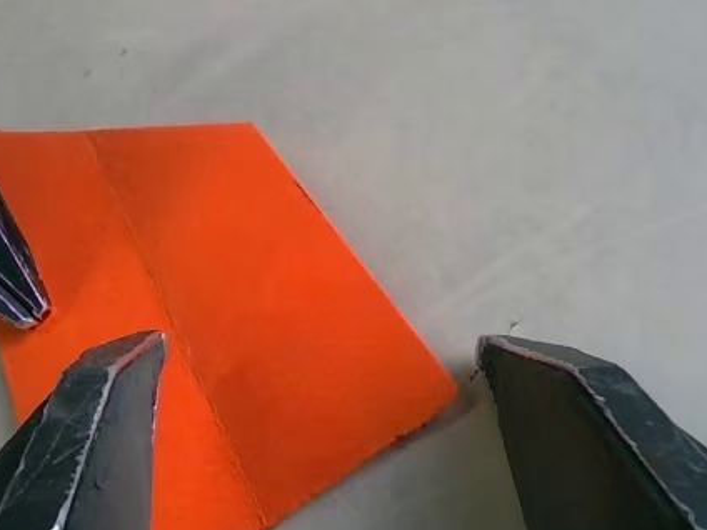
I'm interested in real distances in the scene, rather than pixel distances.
Work out how far point column 569, row 435 is from point column 9, row 315. Approx. 10.8 centimetres.
Please report the distance between the lens and point column 452, row 434. Approx. 10.5 centimetres.
Looking at this photo, is point column 127, row 0 or point column 436, row 150 farther from where the picture was taken? Point column 127, row 0.
I'd like the distance from the camera to point column 569, row 435. Approx. 8.3 centimetres.
how much deeper in the frame is point column 279, row 10 than point column 594, row 422 Approx. 11.3 centimetres.
Quick check: how far is point column 127, row 0 from point column 452, row 434? Approx. 18.4 centimetres.
How much distance lies between point column 279, row 10 and point column 594, row 422, point to point? Approx. 15.4 centimetres.
